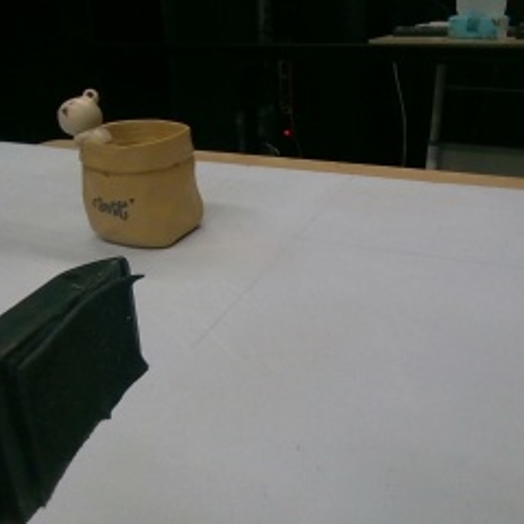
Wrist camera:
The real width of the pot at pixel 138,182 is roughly 3 inches.
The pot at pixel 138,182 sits 12 inches from the camera.
